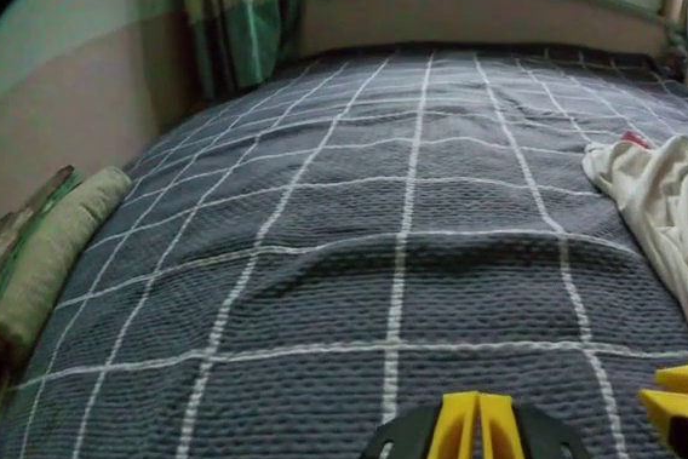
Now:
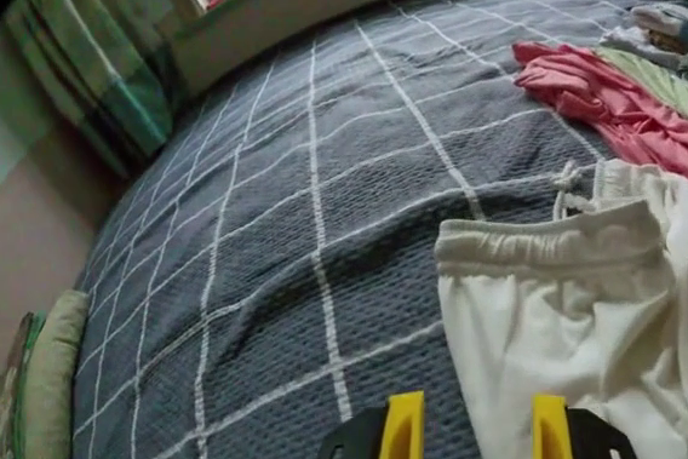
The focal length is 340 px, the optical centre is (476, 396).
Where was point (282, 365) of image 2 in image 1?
[330, 323]
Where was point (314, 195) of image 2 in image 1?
[408, 186]
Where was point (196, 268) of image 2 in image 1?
[262, 201]
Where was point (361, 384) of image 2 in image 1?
[414, 372]
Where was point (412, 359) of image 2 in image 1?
[474, 366]
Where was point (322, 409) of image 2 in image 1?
[364, 382]
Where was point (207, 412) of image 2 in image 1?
[224, 338]
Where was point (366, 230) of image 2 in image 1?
[458, 235]
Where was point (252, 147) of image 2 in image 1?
[352, 120]
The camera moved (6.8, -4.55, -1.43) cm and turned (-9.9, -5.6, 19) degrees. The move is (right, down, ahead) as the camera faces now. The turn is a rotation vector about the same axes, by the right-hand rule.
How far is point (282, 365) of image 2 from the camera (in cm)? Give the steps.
Match in image 1: (330, 323)
Lens distortion: too large to triangulate
Depth by eye ≈ 32.1 cm
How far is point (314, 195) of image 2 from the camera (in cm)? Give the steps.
Match in image 1: (408, 186)
Lens distortion: too large to triangulate
Depth by eye ≈ 40.8 cm
